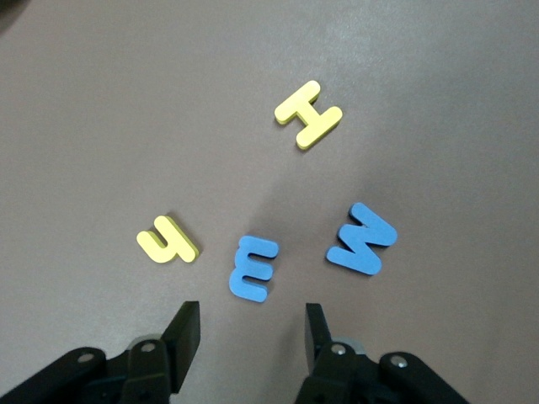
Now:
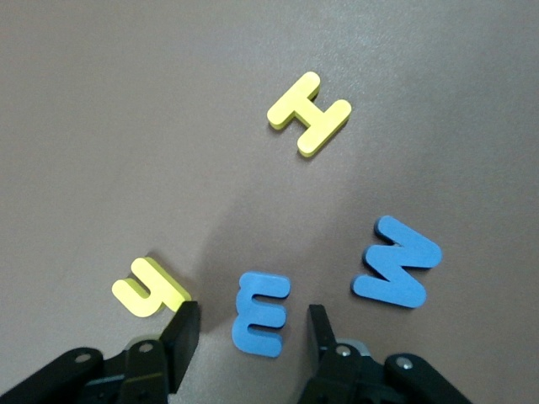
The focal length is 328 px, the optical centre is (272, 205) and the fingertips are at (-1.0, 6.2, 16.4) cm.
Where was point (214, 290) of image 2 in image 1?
[217, 247]
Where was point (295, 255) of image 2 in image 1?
[284, 226]
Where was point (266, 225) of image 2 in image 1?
[264, 200]
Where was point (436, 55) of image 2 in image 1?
[415, 78]
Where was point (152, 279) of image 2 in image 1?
[169, 233]
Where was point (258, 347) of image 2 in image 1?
[249, 293]
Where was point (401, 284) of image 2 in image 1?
[363, 256]
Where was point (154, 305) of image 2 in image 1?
[170, 255]
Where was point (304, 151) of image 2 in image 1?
[301, 145]
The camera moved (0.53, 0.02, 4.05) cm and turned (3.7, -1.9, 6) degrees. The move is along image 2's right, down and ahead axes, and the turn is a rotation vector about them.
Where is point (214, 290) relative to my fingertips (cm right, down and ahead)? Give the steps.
Match in image 1: (217, 247)
Lens distortion: small, but the parallax is too slight for a reliable depth
Depth ≈ 16.1 cm
Right of the camera = (x - centre x) * depth / focal length = (214 - 272) * 16.1 / 328 = -2.8 cm
Down from the camera = (y - centre y) * depth / focal length = (290 - 205) * 16.1 / 328 = 4.2 cm
Offset = (right, down, depth) - fingertips = (-2.8, 4.2, 16.1) - (-1.0, 6.2, 16.4) = (-1.8, -2.0, -0.3) cm
Is that point where the fingertips would close? no
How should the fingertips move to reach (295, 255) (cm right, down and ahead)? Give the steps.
Match in image 1: (284, 226)
Lens distortion: small
With the camera's turn undone = (284, 226) rotated by (-3.7, 1.9, -6) degrees = (298, 245)
Shift in y = 245 - 255 = -10 px
Pixels from centre = 245 - 205 = 40 px
Depth = (focal length * move down - pixels from centre * move ahead) / shift = (328 * 0.02 - 40 * 4.05) / (-10) = (6.56 - 162) / (-10) = -155.44 / (-10) = 15.5 cm
Right of the camera = (x - centre x) * depth / focal length = (295 - 272) * 15.5 / 328 = 1.1 cm
Down from the camera = (y - centre y) * depth / focal length = (255 - 205) * 15.5 / 328 = 2.4 cm
Offset = (right, down, depth) - fingertips = (1.1, 2.4, 15.5) - (-1.0, 6.2, 16.4) = (2.1, -3.8, -0.9) cm
Is that point where the fingertips would close? no
